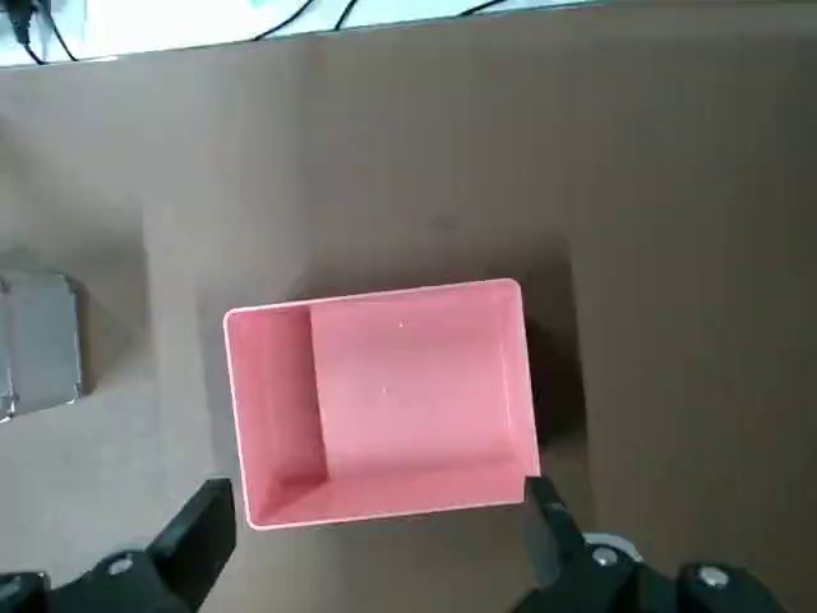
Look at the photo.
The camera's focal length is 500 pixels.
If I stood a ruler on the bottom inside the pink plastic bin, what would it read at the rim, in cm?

9.4

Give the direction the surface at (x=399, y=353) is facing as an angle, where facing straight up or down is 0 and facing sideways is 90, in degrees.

1

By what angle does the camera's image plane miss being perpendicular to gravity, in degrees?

1

